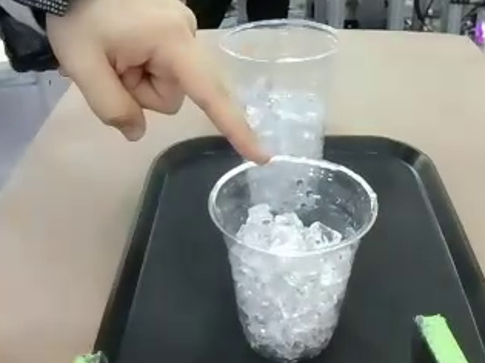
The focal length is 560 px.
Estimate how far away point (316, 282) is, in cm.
29.2
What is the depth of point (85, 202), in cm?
49.3
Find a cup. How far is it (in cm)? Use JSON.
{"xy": [277, 262], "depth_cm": 28.1}
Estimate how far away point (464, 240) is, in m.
0.407
